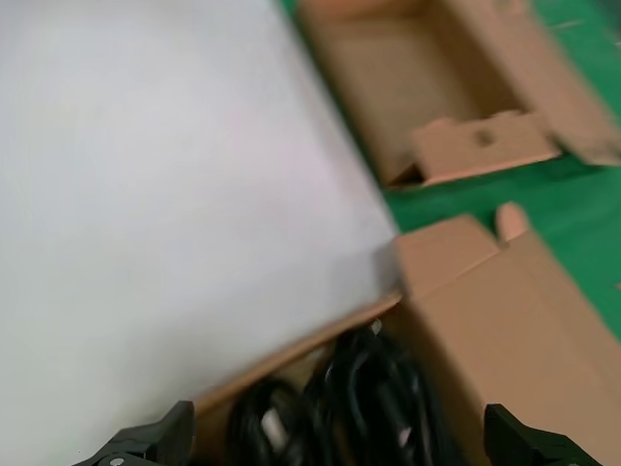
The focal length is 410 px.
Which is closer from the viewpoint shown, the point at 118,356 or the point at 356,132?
the point at 118,356

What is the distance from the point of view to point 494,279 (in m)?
0.351

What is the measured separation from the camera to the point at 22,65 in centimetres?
32.8

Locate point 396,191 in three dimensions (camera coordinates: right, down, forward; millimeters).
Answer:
(81, -39, 384)

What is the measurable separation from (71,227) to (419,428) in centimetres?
26.0

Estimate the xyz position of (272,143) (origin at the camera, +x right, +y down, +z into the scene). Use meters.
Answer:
(-0.034, -0.081, 0.367)

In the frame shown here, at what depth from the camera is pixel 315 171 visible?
365 millimetres

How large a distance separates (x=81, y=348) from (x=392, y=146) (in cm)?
28.0

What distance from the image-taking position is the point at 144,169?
0.320 meters

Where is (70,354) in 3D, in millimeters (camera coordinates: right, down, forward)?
(-146, 74, 246)

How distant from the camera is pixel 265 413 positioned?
227mm

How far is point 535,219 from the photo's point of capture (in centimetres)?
42.8

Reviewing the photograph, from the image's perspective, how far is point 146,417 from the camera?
0.243 metres

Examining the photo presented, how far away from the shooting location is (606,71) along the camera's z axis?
0.605m

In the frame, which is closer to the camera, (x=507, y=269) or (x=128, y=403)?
(x=128, y=403)

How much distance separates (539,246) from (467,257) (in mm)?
118

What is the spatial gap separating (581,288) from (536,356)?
0.410 ft

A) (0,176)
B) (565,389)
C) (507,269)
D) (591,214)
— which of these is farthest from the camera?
(591,214)

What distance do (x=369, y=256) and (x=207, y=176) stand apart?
0.488ft

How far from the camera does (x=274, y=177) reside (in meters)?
0.351

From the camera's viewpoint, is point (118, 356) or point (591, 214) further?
point (591, 214)

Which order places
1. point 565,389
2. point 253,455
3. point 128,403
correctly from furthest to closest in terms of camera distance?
1. point 565,389
2. point 128,403
3. point 253,455

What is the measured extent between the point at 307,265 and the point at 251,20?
0.286 metres
